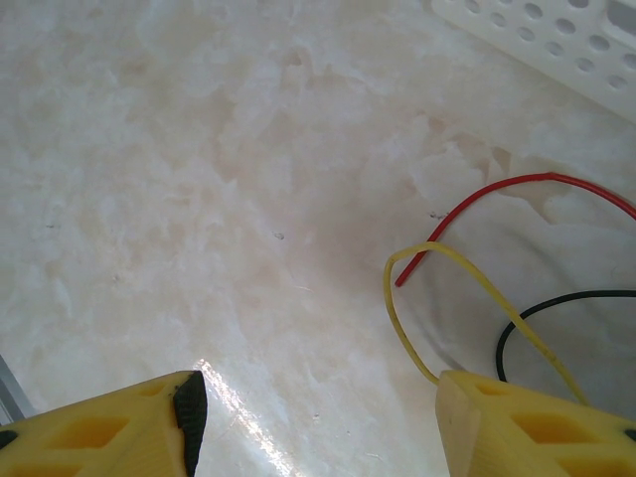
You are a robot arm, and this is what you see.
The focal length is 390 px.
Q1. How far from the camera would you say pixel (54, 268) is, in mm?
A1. ~248 millimetres

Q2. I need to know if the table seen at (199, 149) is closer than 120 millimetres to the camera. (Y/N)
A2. N

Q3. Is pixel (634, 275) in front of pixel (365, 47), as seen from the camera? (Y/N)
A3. Y

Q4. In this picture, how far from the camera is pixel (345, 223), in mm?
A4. ~206 millimetres

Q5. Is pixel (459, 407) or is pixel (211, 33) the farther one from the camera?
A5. Pixel (211, 33)

